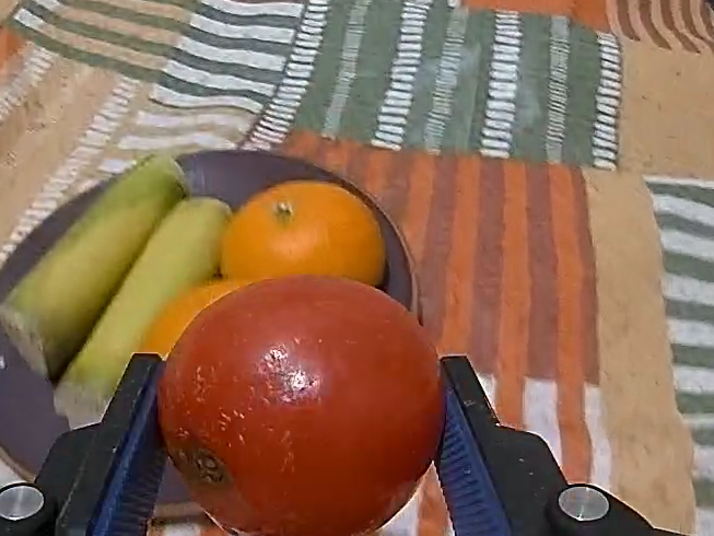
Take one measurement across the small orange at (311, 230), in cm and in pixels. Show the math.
True size ≈ 6.0 cm
Endpoints: (227, 227), (382, 234)
Size in the image = sqrt((382 - 227)^2 + (234 - 227)^2) = 155 px
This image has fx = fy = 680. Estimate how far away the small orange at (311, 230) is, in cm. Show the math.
Distance = focal length * true size / size in the image = 680 * 6.0 / 155 = 26.3 cm
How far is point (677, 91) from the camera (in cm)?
39.1
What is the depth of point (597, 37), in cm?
40.8
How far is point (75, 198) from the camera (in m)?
0.335
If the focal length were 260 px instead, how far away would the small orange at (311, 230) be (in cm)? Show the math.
Distance = focal length * true size / size in the image = 260 * 6.0 / 155 = 10.1 cm
